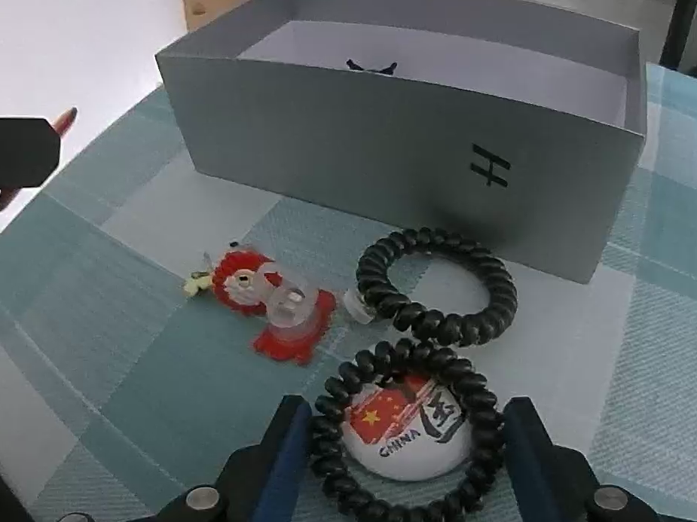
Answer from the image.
1. Should the robot plan a wider path for the round badge located at (406,429) than for the box located at (507,123)?
no
2. Scanned at equal distance, which of the round badge located at (406,429) or the box located at (507,123) would fill more pixels of a time-of-flight sensor's image?
the box
3. Which side of the box located at (507,123) do I nudge, left or right, so it ends up closer to the middle of the image?
right
